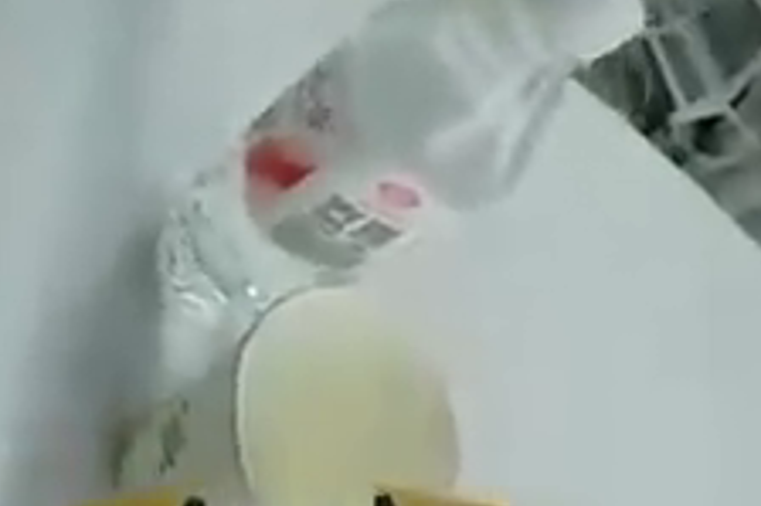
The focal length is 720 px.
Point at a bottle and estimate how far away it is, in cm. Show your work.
Location: (419, 117)
Edges: (331, 56), (461, 208)
Size in pixels = √((461 − 331)² + (208 − 56)²) = 200 px
Physical size ≈ 5.3 cm
Distance from the camera = focal length × physical size / size in pixels = 720 × 5.3 / 200 = 19.1 cm
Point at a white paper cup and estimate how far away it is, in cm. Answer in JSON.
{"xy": [327, 412], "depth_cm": 16.8}
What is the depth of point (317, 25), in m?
0.403
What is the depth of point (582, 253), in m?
0.476
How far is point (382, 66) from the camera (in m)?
0.180
